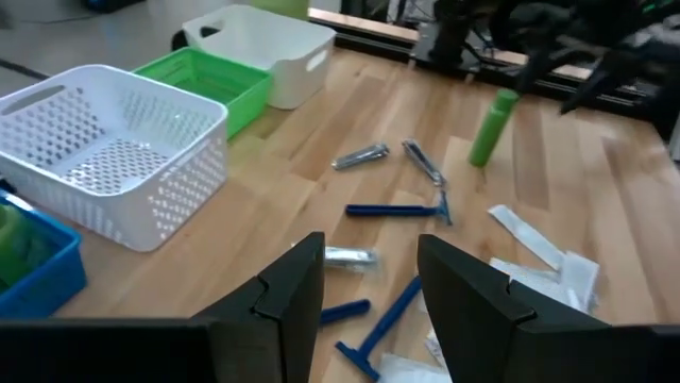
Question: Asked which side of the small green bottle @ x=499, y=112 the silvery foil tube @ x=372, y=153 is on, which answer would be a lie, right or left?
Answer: Right

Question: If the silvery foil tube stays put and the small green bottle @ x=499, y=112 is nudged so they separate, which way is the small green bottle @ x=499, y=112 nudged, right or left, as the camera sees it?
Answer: Right

